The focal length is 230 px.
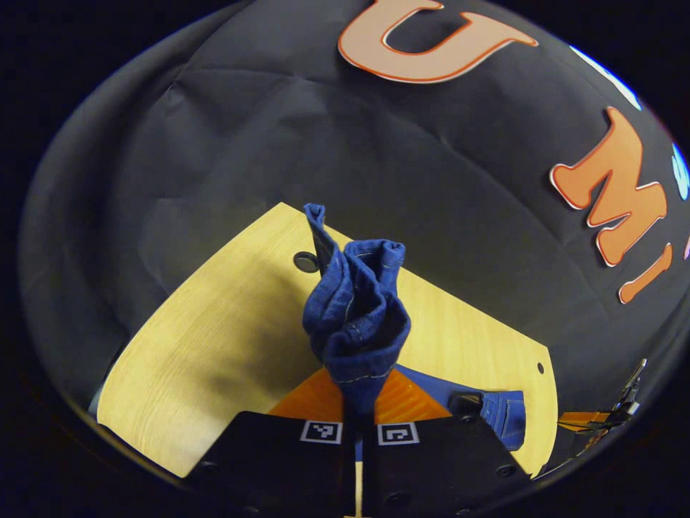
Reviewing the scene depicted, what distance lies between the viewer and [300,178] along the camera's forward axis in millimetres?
442

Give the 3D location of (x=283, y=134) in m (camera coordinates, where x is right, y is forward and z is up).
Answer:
(-0.120, 0.364, 0.266)

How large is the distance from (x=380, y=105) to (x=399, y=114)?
0.117 ft

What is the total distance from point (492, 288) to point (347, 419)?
563mm

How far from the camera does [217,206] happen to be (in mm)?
447

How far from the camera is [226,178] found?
0.412 metres

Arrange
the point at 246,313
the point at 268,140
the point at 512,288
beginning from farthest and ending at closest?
the point at 512,288, the point at 268,140, the point at 246,313

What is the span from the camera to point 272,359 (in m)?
0.264

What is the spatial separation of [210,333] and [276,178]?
1.165ft

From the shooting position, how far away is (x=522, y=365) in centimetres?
45.5

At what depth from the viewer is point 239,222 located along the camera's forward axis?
49.5 centimetres

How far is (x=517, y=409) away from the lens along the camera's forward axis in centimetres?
28.5

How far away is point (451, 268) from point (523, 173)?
30.5 cm

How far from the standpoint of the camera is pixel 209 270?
1.078ft

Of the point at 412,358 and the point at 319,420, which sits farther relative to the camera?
the point at 412,358

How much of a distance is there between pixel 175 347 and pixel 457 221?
52.5 centimetres

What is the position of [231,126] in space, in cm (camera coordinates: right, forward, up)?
(-22.0, 32.7, 28.3)

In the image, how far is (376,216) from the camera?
47.7 cm

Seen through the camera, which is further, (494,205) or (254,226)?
(254,226)

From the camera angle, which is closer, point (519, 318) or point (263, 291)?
point (263, 291)

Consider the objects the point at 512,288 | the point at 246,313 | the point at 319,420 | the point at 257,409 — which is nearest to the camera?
the point at 319,420

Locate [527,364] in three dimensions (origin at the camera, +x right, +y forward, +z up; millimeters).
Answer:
(554, 469, -369)

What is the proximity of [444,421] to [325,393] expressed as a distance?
0.200ft
